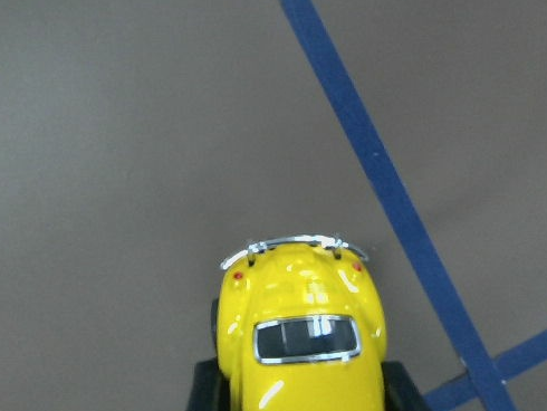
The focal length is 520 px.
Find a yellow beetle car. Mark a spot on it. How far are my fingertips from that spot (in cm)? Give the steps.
Where the fingertips would meet: pixel (300, 395), depth ≈ 16.0 cm
Yellow beetle car: pixel (299, 326), depth ≈ 13.2 cm
Forward = object depth - fingertip depth = 13.2 - 16.0 = -2.8 cm
Right of the fingertips ≈ -0.2 cm
Down from the fingertips ≈ -2.8 cm
Straight-line distance = sqrt(forward^2 + right^2 + down^2) = sqrt((-2.8)^2 + (-0.2)^2 + (-2.8)^2) = 4.0 cm
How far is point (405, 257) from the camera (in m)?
0.184
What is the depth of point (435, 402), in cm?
18.7
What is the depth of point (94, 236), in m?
0.177
